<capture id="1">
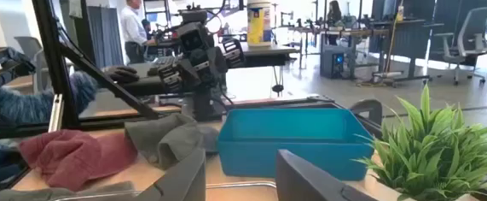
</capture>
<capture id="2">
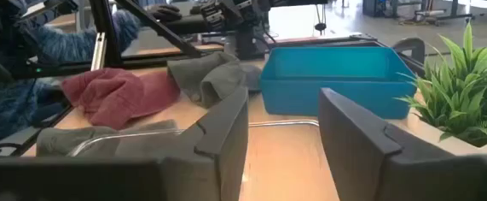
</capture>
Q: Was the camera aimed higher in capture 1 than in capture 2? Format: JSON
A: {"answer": "yes"}
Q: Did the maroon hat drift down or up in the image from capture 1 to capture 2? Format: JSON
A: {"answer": "up"}
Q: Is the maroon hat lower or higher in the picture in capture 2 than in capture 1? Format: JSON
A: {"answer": "higher"}
